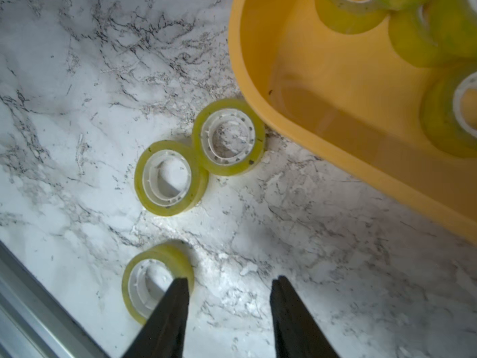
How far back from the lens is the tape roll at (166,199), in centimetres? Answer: The tape roll at (166,199) sits about 15.7 cm away.
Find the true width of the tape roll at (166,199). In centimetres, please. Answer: Looks like 4.8 cm.
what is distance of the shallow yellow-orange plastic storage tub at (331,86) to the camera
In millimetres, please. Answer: The depth is 153 mm.
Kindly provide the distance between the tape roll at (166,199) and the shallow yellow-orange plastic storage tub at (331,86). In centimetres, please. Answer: I'd say 13.2 cm.
